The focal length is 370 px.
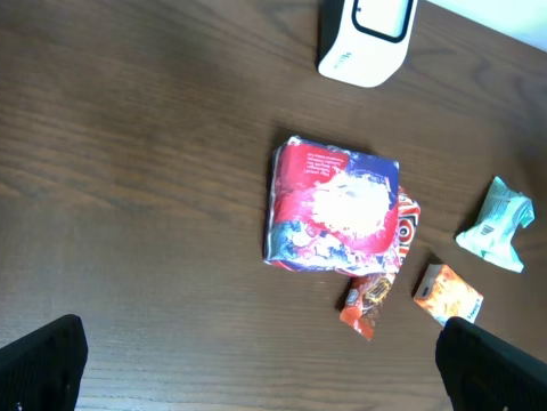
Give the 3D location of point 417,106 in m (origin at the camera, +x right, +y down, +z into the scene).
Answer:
(0.190, -0.130, 0.495)

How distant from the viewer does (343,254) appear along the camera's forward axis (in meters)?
0.346

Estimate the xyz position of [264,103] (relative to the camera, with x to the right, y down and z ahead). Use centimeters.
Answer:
(-1.0, -11.1, 40.4)

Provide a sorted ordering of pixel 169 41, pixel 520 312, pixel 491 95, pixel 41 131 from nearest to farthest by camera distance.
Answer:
pixel 41 131, pixel 169 41, pixel 520 312, pixel 491 95

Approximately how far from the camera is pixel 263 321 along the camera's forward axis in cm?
36.8

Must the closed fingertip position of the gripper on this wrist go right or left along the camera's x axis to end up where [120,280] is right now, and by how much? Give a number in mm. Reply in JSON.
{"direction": "left", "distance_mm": 131}

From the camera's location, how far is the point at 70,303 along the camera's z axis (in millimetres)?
302

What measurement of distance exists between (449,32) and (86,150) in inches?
20.32

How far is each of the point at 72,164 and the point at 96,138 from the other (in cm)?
3.2

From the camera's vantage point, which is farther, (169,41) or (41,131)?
(169,41)

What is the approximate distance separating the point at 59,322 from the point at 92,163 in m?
0.268

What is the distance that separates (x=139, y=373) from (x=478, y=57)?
610 mm

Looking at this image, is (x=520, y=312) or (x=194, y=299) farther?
(x=520, y=312)

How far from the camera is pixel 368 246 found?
14.04 inches

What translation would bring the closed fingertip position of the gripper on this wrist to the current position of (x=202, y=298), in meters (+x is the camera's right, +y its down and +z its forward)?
(-0.063, 0.054, 0.252)

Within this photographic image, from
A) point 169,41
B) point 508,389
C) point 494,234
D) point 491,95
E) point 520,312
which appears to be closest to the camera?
point 508,389

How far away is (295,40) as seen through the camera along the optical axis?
43.3 cm

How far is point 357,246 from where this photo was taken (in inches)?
13.83

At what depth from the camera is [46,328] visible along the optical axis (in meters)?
0.084

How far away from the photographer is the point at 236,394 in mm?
347

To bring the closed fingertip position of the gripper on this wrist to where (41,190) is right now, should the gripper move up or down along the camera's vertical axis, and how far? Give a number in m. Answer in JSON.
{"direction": "up", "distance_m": 0.047}

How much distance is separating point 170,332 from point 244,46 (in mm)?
305

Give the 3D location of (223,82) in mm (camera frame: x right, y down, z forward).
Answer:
(-53, -129, 388)

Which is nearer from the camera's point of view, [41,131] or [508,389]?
[508,389]

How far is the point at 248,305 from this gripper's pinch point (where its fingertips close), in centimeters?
27.7

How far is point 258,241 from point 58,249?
181mm

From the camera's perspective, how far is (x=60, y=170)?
0.314m
